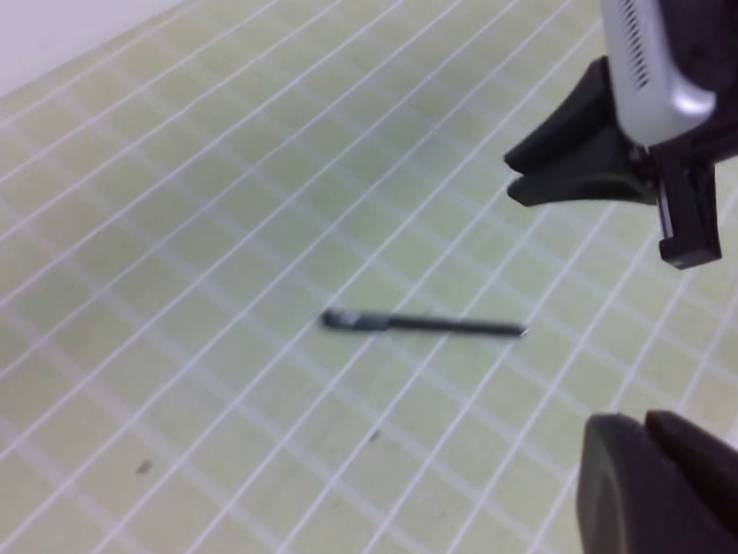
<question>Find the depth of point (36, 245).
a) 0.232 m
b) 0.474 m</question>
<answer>b</answer>
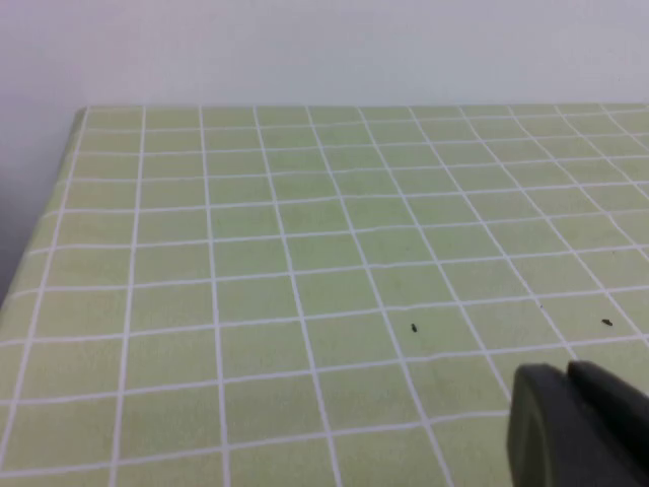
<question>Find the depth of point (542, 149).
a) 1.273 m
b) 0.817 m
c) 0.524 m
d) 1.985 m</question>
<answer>c</answer>
